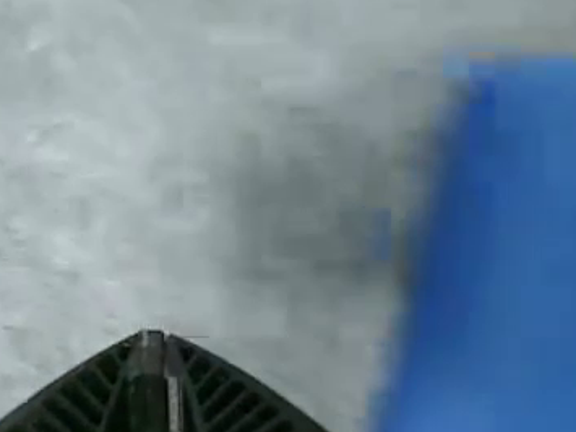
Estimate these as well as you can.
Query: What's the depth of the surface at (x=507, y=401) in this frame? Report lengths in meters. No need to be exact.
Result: Close to 0.17 meters.
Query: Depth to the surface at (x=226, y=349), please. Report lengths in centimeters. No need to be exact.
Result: Close to 16 centimeters.
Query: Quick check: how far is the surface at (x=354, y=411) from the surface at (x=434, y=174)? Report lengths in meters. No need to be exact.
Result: Close to 0.06 meters.
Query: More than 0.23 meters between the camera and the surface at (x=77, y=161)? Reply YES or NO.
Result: NO
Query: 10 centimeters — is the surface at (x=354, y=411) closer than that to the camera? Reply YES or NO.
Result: NO
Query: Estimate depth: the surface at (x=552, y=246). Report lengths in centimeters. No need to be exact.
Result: Around 16 centimeters.
